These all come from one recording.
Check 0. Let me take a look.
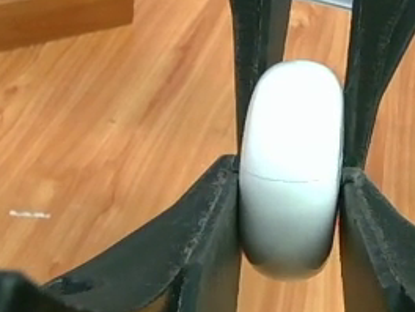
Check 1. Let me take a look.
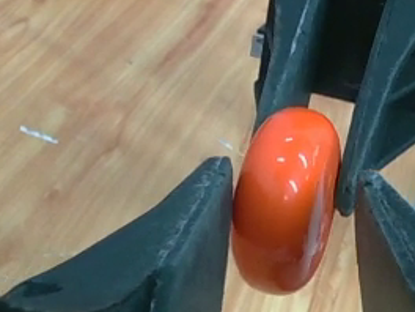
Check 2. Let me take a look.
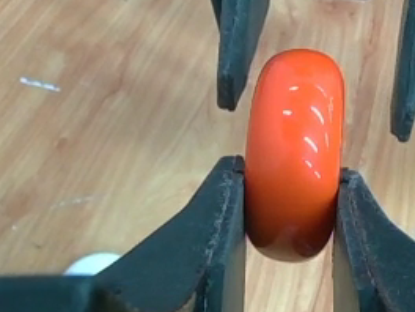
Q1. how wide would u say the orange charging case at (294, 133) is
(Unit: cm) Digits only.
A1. 1.9

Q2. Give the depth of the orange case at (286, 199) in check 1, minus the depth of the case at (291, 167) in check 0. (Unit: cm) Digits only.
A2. 2.4

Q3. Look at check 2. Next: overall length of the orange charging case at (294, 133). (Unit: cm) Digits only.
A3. 4.5

